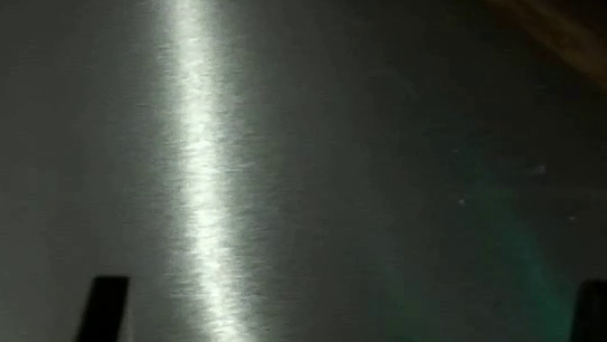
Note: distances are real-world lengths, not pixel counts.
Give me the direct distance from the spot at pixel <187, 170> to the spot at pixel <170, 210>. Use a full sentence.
In the real scene, the spot at pixel <187, 170> and the spot at pixel <170, 210> are separated by 0.042m, point to point.
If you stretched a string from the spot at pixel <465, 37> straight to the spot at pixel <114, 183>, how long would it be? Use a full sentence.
Going straight from the spot at pixel <465, 37> to the spot at pixel <114, 183> covers 0.280m.
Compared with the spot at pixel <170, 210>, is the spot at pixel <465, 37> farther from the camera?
yes
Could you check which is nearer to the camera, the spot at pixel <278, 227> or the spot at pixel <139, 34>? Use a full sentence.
Of the spot at pixel <278, 227> and the spot at pixel <139, 34>, the lower depth value goes to the spot at pixel <278, 227>.
